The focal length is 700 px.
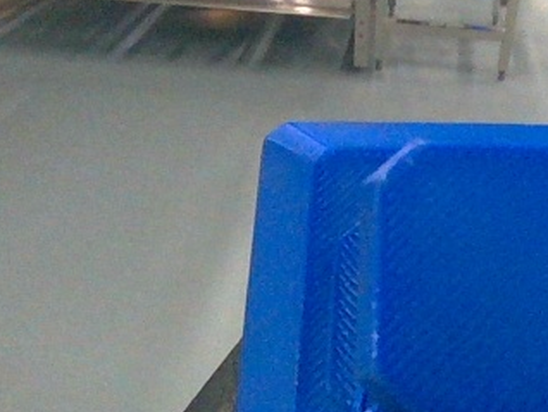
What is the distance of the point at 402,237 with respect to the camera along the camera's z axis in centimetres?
6.4

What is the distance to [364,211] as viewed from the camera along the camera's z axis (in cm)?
6.5

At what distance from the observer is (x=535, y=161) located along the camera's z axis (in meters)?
0.065

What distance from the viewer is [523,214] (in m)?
0.064

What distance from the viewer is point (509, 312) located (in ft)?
0.200

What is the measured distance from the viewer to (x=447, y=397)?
59 millimetres

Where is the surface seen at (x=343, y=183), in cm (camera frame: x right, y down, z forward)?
(0.7, -0.2, 6.8)

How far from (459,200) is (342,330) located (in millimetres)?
16

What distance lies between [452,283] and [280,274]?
17mm

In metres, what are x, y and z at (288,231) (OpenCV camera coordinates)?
(0.002, 0.003, 0.070)

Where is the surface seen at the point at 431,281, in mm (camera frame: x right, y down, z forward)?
(14, 7, 62)

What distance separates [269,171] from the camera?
0.079 meters

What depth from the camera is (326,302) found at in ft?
0.214

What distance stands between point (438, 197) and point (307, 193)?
0.013 m

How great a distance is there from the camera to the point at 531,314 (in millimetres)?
61

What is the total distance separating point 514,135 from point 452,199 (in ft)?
0.036
